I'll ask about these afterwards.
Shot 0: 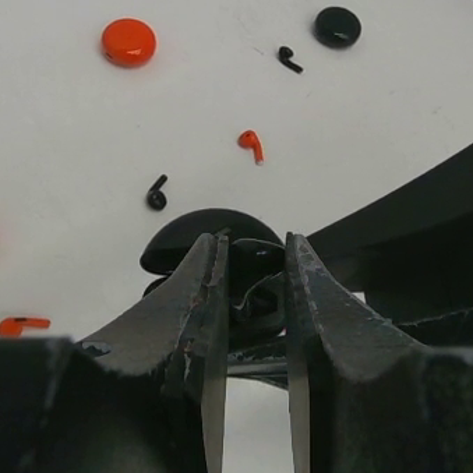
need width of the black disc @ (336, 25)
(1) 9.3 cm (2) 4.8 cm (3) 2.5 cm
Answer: (2) 4.8 cm
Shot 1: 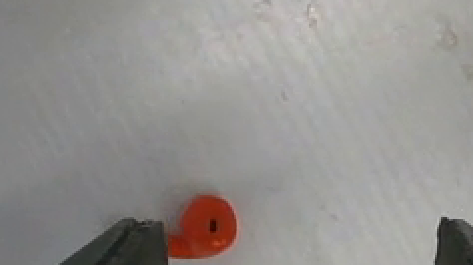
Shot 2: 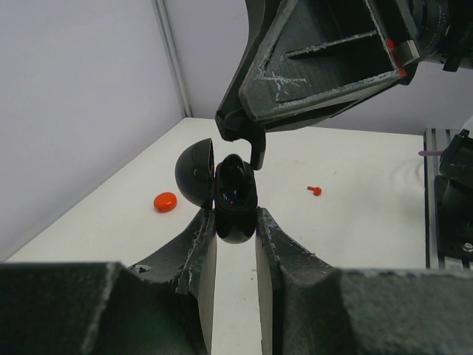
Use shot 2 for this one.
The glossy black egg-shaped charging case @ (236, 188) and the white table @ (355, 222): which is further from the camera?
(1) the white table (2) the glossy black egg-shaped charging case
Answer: (1) the white table
